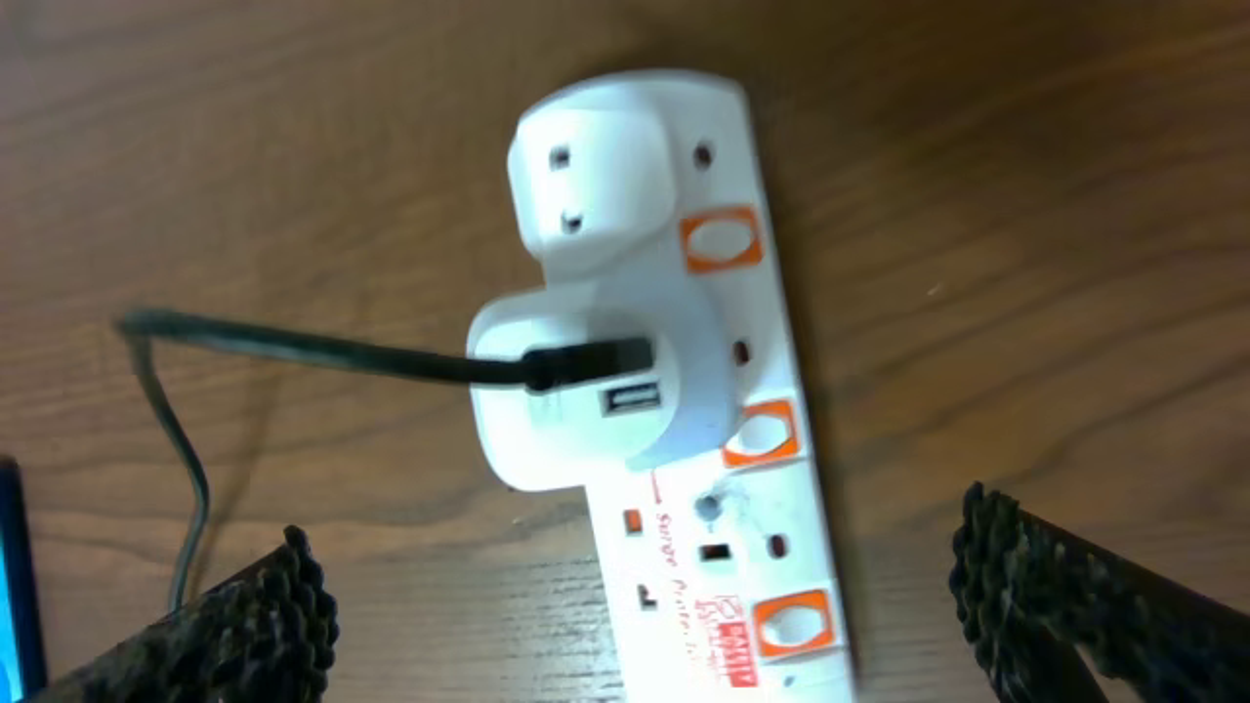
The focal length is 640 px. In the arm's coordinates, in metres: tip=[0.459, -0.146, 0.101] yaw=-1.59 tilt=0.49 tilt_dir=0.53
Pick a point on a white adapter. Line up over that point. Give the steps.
White adapter: pixel (678, 438)
Going straight down, the gripper lands at: (702, 472)
Gap right in the picture ≈ -0.001 m
Gap up in the picture ≈ 0.013 m
Picture right, in the arm's axes = (cos(yaw), sin(yaw)) = (cos(-1.59), sin(-1.59)) = (-0.019, -1.000)
Picture up, in the arm's axes = (-sin(yaw), cos(yaw)) = (1.000, -0.019)
Move = gap right * picture right + gap up * picture up = -0.001 * (-0.019, -1.000) + 0.013 * (1.000, -0.019) = (0.013, 0.001) m
Goal = tip + move = (0.459, -0.146) + (0.013, 0.001) = (0.472, -0.145) m
Length of the move = sqrt(0.013^2 + 0.001^2) = 0.013 m
Lined up to begin with (within 0.02 m)? 0.013 < 0.02, so yes
